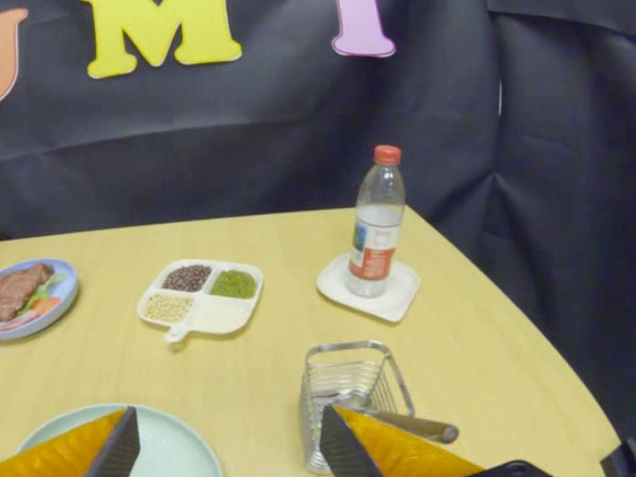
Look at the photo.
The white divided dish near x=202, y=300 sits forty-six centimetres from the camera.
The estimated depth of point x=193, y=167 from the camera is seventy-nine centimetres.
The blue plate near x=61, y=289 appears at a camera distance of forty-four centimetres.
